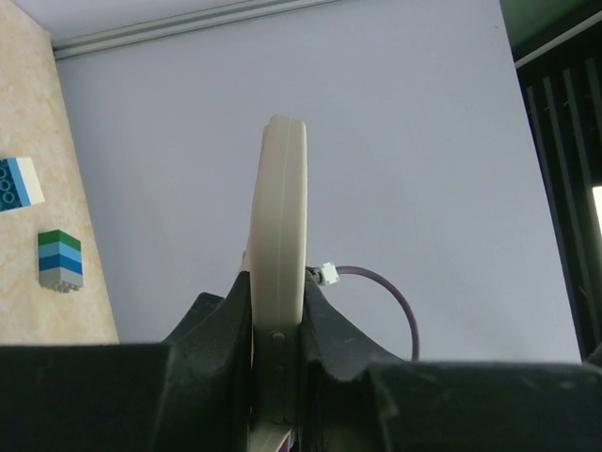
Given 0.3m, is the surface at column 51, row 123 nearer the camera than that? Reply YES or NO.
NO.

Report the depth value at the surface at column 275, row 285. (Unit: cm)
Approximately 9.4cm.

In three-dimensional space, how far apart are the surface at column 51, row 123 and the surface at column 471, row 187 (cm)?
Approximately 83.4cm.

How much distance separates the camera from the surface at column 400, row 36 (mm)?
Approximately 877mm.

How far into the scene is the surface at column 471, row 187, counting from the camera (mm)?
Approximately 888mm.

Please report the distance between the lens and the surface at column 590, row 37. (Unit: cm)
Approximately 294.2cm.

